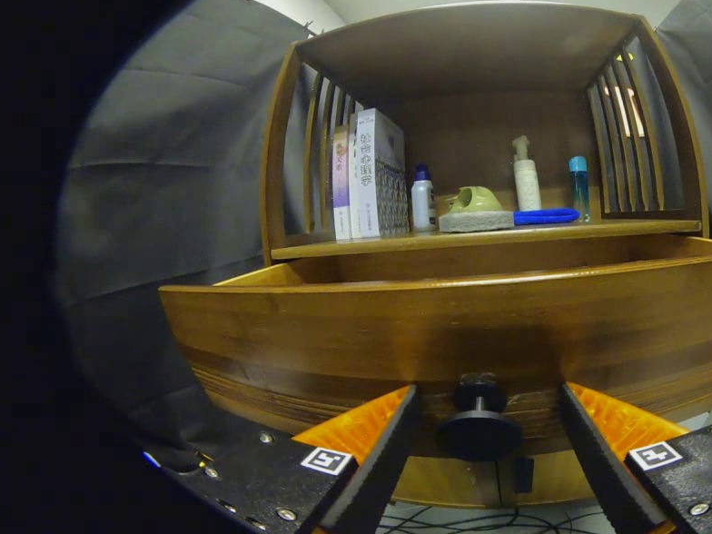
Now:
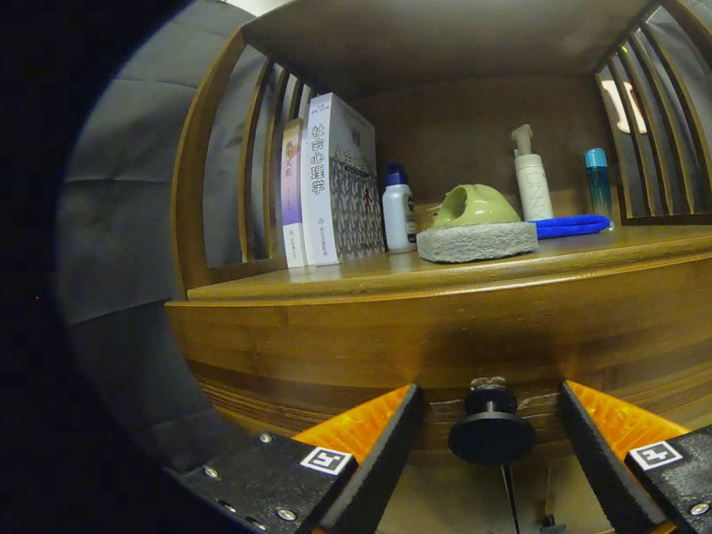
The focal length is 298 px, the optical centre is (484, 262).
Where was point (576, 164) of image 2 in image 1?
[563, 168]
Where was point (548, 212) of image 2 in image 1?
[537, 206]
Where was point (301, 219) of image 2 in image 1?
[348, 203]
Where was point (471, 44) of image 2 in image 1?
[483, 67]
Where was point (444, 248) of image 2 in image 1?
[456, 223]
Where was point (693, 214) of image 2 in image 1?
[646, 211]
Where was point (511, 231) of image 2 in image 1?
[496, 214]
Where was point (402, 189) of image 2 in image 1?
[426, 184]
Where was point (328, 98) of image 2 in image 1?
[372, 112]
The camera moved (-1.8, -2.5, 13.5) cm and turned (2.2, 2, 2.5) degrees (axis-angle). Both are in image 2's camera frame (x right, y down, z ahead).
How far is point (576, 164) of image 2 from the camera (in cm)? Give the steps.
In image 1: (563, 168)
Lens distortion: too large to triangulate
Depth ≈ 49.6 cm
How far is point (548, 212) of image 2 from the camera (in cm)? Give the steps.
In image 1: (537, 206)
Lens distortion: too large to triangulate
Depth ≈ 41.8 cm
